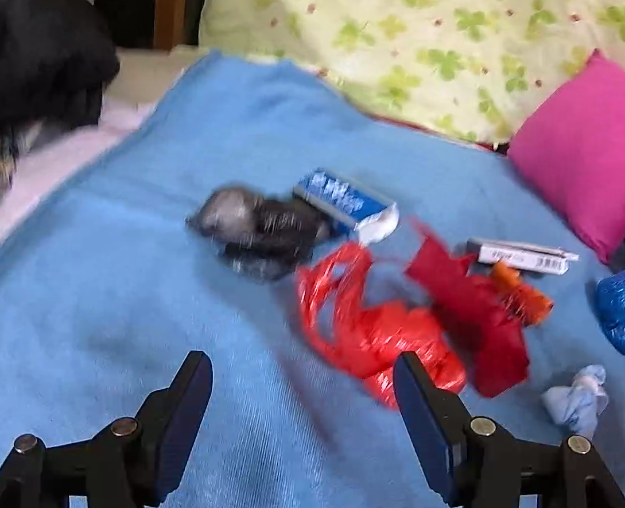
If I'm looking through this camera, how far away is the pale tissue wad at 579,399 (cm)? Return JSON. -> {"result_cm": 17.6}
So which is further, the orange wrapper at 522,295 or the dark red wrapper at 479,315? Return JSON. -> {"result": "orange wrapper"}
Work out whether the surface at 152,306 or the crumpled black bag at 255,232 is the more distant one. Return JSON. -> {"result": "crumpled black bag at 255,232"}
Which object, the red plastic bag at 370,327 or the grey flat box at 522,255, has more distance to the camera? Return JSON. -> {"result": "grey flat box"}
